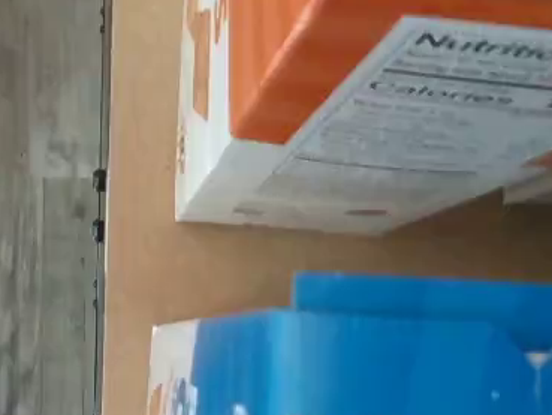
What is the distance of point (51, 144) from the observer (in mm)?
1012

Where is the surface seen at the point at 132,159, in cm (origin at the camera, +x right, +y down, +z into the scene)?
(-4.9, -1.7, 30.9)

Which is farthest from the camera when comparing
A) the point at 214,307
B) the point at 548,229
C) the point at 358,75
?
the point at 548,229

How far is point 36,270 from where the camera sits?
98.8 cm

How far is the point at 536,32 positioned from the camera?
11.9cm

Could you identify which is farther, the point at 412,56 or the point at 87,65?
the point at 87,65

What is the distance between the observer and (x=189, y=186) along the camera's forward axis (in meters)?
0.263

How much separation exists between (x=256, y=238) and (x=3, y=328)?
732 mm

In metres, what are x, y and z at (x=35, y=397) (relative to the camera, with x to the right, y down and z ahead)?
(-0.264, 0.208, 0.967)

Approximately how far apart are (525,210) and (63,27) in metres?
0.804

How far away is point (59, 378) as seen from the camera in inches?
38.40

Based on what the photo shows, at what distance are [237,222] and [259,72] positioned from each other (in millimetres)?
153

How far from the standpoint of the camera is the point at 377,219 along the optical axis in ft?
0.896

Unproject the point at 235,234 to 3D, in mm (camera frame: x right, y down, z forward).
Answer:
(-14, 9, 311)

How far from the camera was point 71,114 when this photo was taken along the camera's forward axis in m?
1.021

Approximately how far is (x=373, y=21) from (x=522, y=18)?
0.71 inches

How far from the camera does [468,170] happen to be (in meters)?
0.198

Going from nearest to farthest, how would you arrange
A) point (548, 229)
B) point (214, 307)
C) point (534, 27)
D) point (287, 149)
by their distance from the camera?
point (534, 27) → point (287, 149) → point (214, 307) → point (548, 229)

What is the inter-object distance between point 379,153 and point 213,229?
0.132 m

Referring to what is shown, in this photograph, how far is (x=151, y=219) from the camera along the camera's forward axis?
307mm

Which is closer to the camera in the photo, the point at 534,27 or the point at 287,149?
the point at 534,27

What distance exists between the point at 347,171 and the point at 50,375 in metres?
0.835
